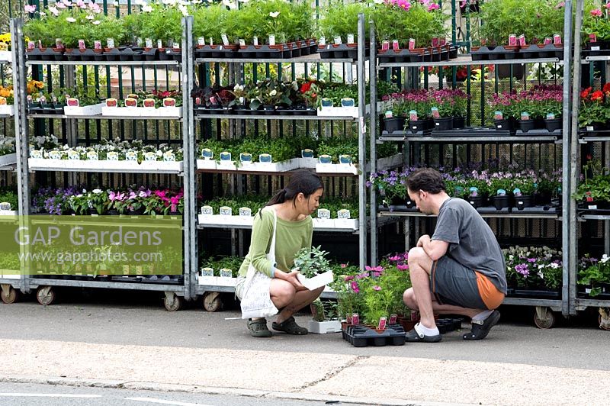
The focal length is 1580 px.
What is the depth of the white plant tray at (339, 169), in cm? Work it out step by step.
Opposite edges: (315, 167), (357, 169)
Actual size ≈ 38.6 cm
Size in pixels = √((357 - 315)² + (169 - 167)²) = 42 px
Depth = focal length × actual size / size in pixels = 1580 × 38.6 / 42 = 1452.1 cm
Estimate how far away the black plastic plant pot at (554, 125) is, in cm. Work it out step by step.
Opposite edges: (545, 125), (562, 125)
Actual size ≈ 14.4 cm
Size in pixels = 562 - 545 = 17 px
Depth = focal length × actual size / size in pixels = 1580 × 14.4 / 17 = 1338.4 cm
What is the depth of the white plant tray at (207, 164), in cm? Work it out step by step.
Opposite edges: (196, 164), (216, 164)
Actual size ≈ 19.0 cm
Size in pixels = 216 - 196 = 20 px
Depth = focal length × actual size / size in pixels = 1580 × 19.0 / 20 = 1501.0 cm
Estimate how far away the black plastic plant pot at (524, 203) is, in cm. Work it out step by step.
Opposite edges: (514, 202), (532, 202)
Actual size ≈ 15.4 cm
Size in pixels = 532 - 514 = 18 px
Depth = focal length × actual size / size in pixels = 1580 × 15.4 / 18 = 1351.8 cm
